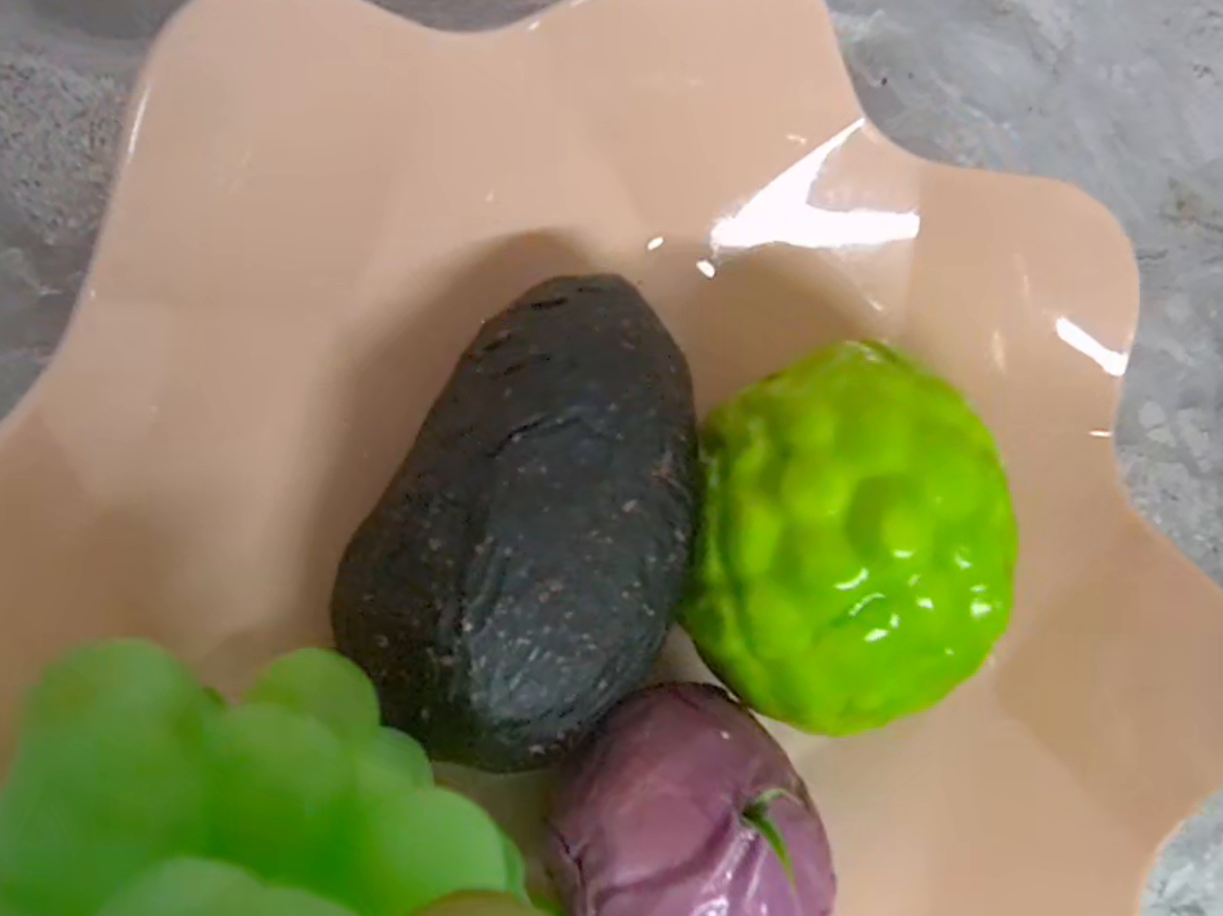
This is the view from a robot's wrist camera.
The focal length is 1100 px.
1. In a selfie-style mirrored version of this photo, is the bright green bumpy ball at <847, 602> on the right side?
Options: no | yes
no
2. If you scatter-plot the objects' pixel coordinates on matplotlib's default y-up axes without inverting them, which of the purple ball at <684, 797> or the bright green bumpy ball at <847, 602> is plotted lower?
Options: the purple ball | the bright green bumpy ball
the bright green bumpy ball
